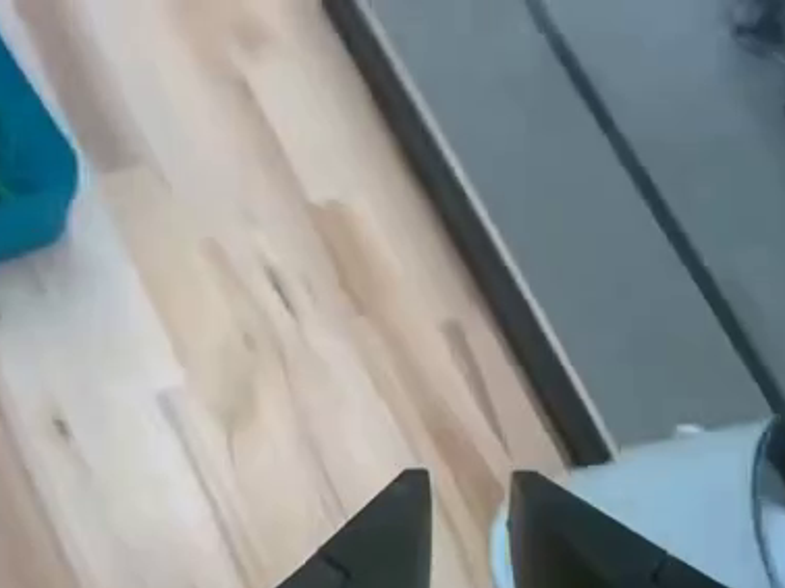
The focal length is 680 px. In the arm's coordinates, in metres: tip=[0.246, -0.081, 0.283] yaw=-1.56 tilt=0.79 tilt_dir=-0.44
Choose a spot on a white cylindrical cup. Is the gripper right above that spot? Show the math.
White cylindrical cup: at (717, 520)
Going straight down, the gripper lands at: (207, 577)
Gap right in the picture ≈ 0.194 m
Gap up in the picture ≈ 0.020 m
Picture right, in the arm's axes = (cos(yaw), sin(yaw)) = (cos(-1.56), sin(-1.56)) = (0.011, -1.000)
Picture up, in the arm's axes = (-sin(yaw), cos(yaw)) = (1.000, 0.011)
Move = gap right * picture right + gap up * picture up = 0.194 * (0.011, -1.000) + 0.020 * (1.000, 0.011) = (0.022, -0.194) m
New position = tip + move = (0.246, -0.081) + (0.022, -0.194) = (0.268, -0.275) m
Length of the move = sqrt(0.022^2 + (-0.194)^2) = 0.195 m
Lined up (within 0.02 m)? 0.195 >= 0.02, so no
